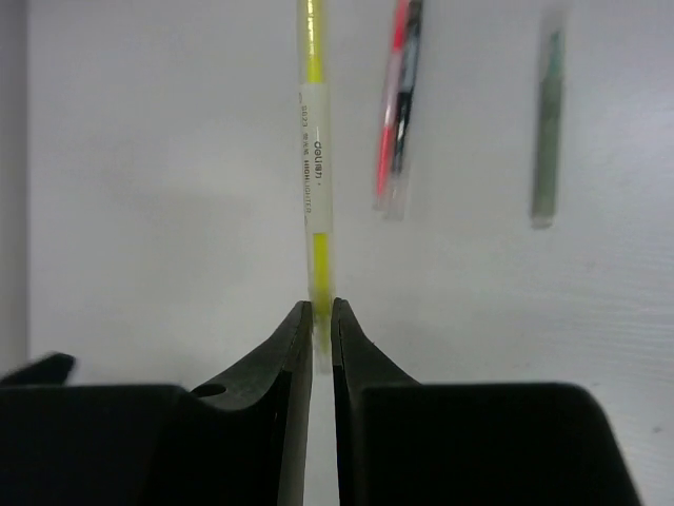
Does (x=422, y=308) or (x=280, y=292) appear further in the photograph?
(x=280, y=292)

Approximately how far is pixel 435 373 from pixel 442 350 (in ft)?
0.06

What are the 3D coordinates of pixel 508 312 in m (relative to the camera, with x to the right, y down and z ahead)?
(0.103, 0.034, 0.253)

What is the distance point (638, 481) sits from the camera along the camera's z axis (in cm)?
22.4

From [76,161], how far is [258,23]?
28.9 centimetres

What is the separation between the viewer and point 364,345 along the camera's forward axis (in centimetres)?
10.0

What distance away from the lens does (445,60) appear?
0.872ft

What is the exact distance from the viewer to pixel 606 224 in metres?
0.23

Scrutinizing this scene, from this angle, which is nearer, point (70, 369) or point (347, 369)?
point (347, 369)

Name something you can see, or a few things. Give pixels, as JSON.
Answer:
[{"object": "yellow stick", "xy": [314, 158]}]

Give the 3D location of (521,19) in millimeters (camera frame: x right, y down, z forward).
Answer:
(108, -139, 243)

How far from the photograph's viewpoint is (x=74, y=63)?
1.557 ft

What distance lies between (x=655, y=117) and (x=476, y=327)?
14.9 centimetres

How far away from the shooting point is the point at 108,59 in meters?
0.44

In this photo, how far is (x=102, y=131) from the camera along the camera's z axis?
45.1cm

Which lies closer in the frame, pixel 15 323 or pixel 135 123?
pixel 135 123

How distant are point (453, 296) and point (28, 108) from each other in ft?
1.97

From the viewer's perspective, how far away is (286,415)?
69 mm
